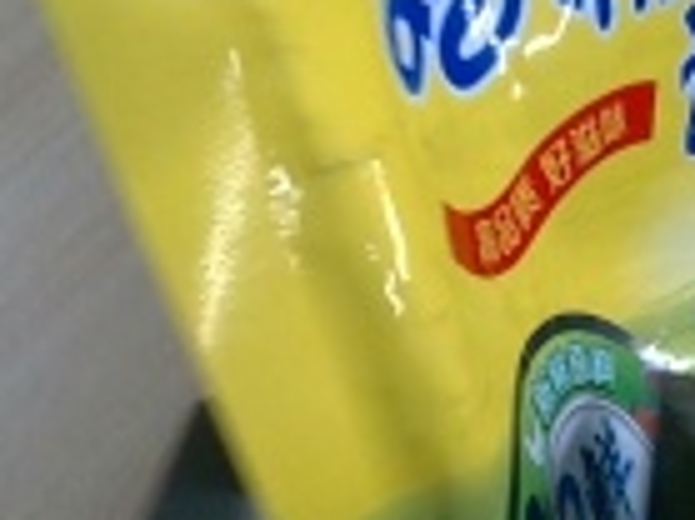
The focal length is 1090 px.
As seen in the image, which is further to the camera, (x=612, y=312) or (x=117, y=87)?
(x=612, y=312)

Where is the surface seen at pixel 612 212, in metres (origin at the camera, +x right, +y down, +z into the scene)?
(0.025, -0.004, 0.102)

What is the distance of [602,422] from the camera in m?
0.10

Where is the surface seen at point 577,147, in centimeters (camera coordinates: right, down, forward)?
(2.1, -1.0, 9.8)

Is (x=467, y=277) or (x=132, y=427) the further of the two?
(x=132, y=427)

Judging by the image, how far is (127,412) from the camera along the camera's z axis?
0.524ft

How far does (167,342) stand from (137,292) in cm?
1.0

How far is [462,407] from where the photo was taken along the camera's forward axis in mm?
84

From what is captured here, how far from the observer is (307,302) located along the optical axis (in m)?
0.08

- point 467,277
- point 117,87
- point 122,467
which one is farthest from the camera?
point 122,467

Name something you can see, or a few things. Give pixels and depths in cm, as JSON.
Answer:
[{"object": "yellow spouted pouch", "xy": [497, 172], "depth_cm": 9.1}]

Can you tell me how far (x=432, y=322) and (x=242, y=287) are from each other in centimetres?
1.5

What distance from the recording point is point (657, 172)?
0.11m

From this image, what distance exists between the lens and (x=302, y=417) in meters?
0.08

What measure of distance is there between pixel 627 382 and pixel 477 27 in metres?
0.04

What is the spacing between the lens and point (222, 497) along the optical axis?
3.24 inches

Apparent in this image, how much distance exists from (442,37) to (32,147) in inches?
4.51

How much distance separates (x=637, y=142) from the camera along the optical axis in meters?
0.10
